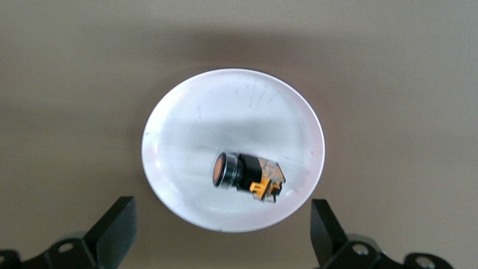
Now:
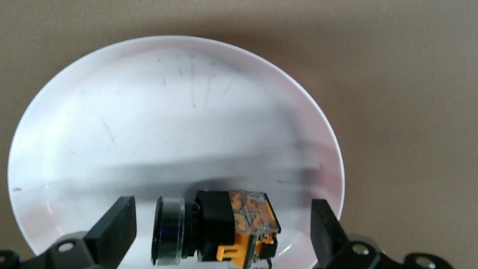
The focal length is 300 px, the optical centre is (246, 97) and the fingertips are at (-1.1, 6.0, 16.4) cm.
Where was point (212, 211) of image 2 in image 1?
[251, 165]
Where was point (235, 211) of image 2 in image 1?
[262, 167]
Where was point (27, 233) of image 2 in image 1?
[144, 159]
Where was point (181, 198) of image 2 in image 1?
[234, 155]
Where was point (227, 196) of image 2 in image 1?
[257, 160]
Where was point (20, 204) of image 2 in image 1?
[146, 142]
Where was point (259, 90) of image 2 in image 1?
[287, 105]
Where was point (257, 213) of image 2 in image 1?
[273, 171]
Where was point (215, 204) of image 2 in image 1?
[251, 162]
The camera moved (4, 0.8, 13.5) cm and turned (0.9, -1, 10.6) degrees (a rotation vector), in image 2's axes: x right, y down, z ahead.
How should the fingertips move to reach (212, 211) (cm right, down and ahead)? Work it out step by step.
Same point in image 1: (251, 165)
Lens distortion: small
Without the rotation = (251, 165) rotated by (-0.9, 1, -10.6) degrees = (269, 167)
Parallax in x = 269 - 212 = 57 px
Pixels from centre = 269 - 246 = 23 px
Depth = (focal length * move right - pixels from centre * move ahead) / parallax = (300 * 4 - 23 * 13.5) / 57 = (1200 - 310.5) / 57 = 889.5 / 57 = 15.6 cm
Right of the camera = (x - centre x) * depth / focal length = (212 - 246) * 15.6 / 300 = -1.8 cm
Down from the camera = (y - centre y) * depth / focal length = (211 - 97) * 15.6 / 300 = 5.9 cm
From the fingertips = (right, down, depth) - fingertips = (-1.8, 5.9, 15.6) - (-1.1, 6.0, 16.4) = (-0.7, -0.1, -0.8) cm
If I closed now, would that point be between the fingertips? yes
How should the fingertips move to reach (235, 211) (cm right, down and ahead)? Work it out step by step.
Same point in image 1: (262, 167)
Lens distortion: small
Without the rotation = (262, 167) rotated by (-0.9, 1, -10.6) degrees = (280, 167)
Parallax in x = 280 - 235 = 45 px
Pixels from centre = 280 - 246 = 34 px
Depth = (focal length * move right - pixels from centre * move ahead) / parallax = (300 * 4 - 34 * 13.5) / 45 = (1200 - 459) / 45 = 741 / 45 = 16.5 cm
Right of the camera = (x - centre x) * depth / focal length = (235 - 246) * 16.5 / 300 = -0.6 cm
Down from the camera = (y - centre y) * depth / focal length = (211 - 97) * 16.5 / 300 = 6.3 cm
From the fingertips = (right, down, depth) - fingertips = (-0.6, 6.3, 16.5) - (-1.1, 6.0, 16.4) = (0.5, 0.3, 0.1) cm
If I closed now, would that point be between the fingertips? yes
